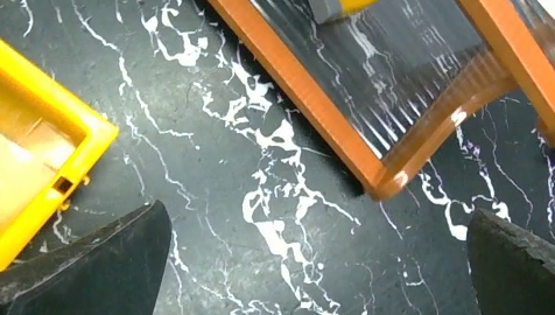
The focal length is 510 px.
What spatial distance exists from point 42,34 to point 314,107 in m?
0.173

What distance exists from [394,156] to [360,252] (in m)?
0.076

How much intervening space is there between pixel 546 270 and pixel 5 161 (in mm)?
286

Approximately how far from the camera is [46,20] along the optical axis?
0.308 m

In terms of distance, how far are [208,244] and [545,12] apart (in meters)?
0.240

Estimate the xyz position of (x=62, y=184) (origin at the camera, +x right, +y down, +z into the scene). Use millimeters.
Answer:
(-97, 12, 238)

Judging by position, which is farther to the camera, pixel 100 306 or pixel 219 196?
pixel 219 196

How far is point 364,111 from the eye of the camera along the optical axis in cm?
38.1

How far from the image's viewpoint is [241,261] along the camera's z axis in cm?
34.0

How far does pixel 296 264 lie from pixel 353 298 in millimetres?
53

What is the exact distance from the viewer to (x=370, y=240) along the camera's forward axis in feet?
1.232

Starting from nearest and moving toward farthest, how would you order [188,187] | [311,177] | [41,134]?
[41,134] → [188,187] → [311,177]

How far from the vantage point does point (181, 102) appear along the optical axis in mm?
333

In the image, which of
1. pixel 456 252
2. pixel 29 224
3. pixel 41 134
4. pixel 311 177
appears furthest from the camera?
pixel 456 252

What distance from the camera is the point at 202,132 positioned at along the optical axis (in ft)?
1.104

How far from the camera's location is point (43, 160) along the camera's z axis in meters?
0.300

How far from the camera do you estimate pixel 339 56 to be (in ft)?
1.233

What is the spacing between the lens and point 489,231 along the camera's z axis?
4.94 inches

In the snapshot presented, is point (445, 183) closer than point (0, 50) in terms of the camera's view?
No

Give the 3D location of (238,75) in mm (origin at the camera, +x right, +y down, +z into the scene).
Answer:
(-26, -56, 348)

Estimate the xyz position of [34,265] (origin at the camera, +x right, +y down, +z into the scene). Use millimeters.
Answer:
(-47, 21, 102)

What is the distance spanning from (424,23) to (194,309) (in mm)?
282

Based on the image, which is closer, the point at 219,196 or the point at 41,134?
the point at 41,134
